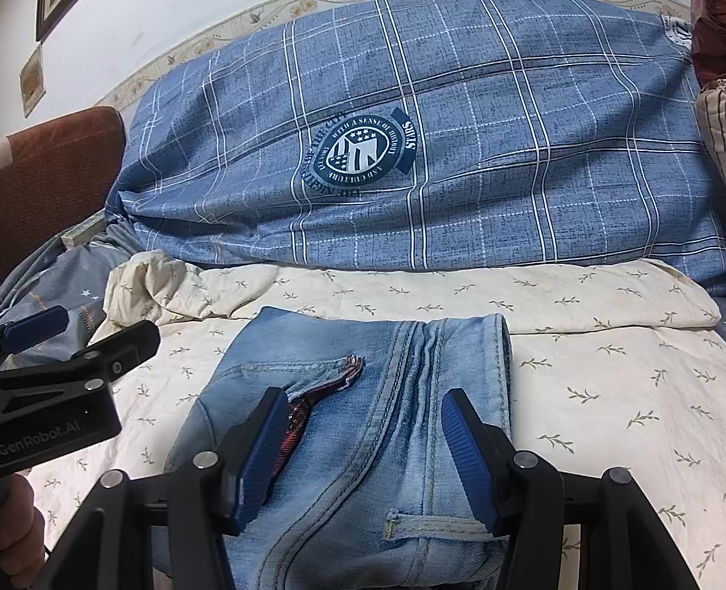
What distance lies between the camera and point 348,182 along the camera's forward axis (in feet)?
1.359

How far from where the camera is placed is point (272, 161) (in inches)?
18.53

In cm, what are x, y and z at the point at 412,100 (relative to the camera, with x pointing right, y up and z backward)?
(6.8, 26.5, -40.4)

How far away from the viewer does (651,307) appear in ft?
0.791

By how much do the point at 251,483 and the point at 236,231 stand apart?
465 millimetres

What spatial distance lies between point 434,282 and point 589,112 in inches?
11.82

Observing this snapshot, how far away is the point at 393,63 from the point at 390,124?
0.318 feet

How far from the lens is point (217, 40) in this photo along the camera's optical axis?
2.124 ft

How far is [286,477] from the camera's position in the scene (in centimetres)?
15.5

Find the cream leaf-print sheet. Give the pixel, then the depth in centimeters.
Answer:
(632, 394), 18.7 centimeters

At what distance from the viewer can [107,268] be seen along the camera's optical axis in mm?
485

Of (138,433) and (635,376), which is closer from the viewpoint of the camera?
(635,376)

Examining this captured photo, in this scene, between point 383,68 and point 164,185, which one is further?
point 164,185

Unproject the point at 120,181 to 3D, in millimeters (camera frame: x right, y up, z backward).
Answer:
(-472, 225, -509)

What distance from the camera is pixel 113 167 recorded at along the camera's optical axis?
0.804 metres

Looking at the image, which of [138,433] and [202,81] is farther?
[202,81]

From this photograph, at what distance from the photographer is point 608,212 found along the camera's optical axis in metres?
0.329

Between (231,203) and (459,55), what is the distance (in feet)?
1.240
